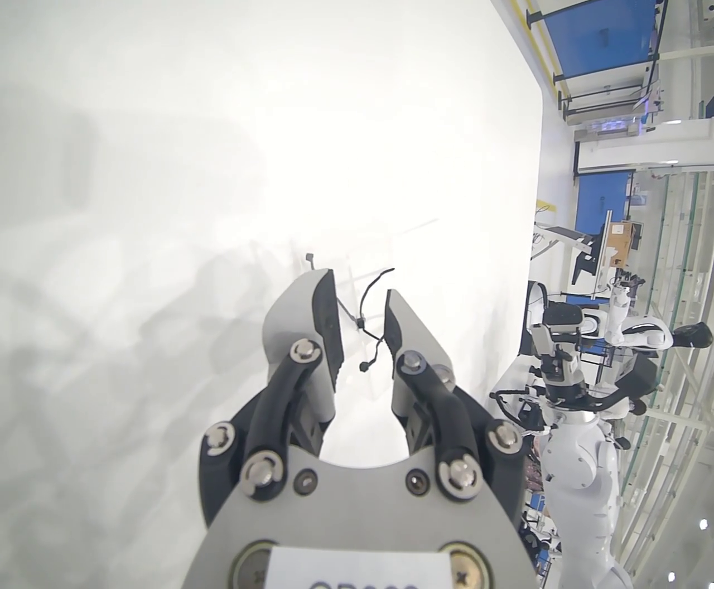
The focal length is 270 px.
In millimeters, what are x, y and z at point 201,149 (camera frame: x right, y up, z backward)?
(-69, 62, -110)

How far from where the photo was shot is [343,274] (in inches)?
7.40

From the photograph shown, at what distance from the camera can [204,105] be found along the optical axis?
0.355 ft

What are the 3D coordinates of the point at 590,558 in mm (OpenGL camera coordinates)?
(368, -431, -376)

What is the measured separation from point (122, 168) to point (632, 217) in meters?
6.80

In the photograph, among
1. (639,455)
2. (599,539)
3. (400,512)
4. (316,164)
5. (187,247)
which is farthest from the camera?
(639,455)

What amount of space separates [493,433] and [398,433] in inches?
9.23

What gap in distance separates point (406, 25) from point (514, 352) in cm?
63.0

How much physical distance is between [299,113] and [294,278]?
90 millimetres

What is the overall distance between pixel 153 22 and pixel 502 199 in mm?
444

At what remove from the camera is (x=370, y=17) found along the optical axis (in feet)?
0.54

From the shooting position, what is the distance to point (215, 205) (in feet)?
0.39

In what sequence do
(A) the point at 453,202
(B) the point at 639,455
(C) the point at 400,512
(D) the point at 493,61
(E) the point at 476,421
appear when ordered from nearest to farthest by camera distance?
1. (C) the point at 400,512
2. (E) the point at 476,421
3. (A) the point at 453,202
4. (D) the point at 493,61
5. (B) the point at 639,455

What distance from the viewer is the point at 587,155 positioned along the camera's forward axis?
15.862 feet

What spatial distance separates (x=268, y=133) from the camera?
13.1 centimetres

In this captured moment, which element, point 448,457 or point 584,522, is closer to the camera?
point 448,457

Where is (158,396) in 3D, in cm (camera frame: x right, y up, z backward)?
(-8.9, -4.4, -11.2)

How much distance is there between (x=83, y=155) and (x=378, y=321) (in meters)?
0.19

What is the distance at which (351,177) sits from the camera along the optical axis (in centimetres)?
17.8

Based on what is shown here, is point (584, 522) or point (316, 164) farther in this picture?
point (584, 522)

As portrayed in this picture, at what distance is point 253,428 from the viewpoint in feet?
0.22

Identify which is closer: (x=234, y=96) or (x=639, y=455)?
(x=234, y=96)

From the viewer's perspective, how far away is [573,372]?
0.39 m
